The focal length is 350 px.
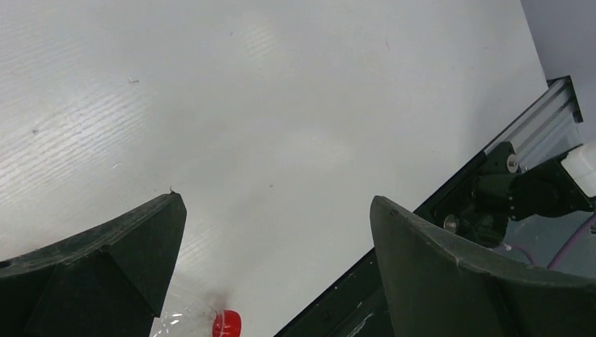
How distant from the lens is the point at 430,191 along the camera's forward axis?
491mm

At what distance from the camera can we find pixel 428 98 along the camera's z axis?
484 millimetres

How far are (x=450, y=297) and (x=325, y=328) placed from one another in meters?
0.38

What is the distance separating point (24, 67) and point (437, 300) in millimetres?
337

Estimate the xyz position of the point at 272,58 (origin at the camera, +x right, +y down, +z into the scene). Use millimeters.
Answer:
(-27, -118, 374)

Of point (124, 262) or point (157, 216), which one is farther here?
point (157, 216)

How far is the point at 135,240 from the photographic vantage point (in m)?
0.10

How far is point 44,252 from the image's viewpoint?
0.08 metres

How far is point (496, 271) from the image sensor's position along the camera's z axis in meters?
0.07

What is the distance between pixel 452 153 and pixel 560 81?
0.31 meters

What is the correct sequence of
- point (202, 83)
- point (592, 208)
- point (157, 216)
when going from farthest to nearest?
point (592, 208) → point (202, 83) → point (157, 216)

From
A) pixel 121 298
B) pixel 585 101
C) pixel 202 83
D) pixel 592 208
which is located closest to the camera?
pixel 121 298

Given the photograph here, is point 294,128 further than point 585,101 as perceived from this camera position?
No

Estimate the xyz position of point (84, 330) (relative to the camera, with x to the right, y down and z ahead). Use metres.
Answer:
(-0.048, 0.036, 0.077)

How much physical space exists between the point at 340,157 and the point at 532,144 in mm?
389

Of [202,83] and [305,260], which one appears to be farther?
[305,260]

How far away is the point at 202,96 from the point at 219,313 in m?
0.21

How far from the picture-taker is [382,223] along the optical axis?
131 mm

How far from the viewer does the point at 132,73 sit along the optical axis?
1.019 feet

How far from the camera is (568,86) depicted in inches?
25.32

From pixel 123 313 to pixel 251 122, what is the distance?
0.28 m

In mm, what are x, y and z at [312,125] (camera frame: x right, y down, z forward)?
(16, -49, 400)

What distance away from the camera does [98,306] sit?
0.08 meters
